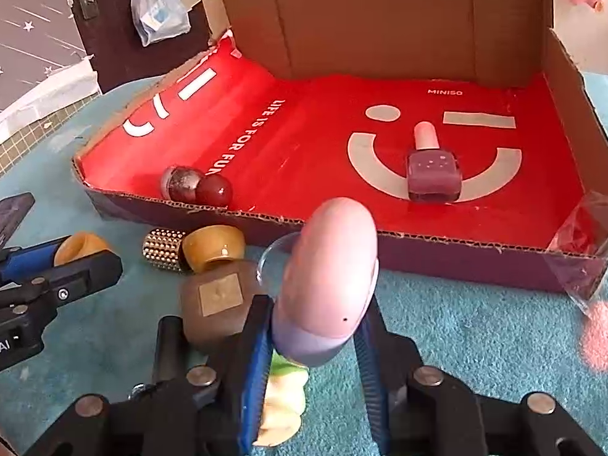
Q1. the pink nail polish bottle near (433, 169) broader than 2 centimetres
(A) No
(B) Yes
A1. B

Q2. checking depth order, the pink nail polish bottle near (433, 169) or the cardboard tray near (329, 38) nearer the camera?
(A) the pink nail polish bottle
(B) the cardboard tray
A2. A

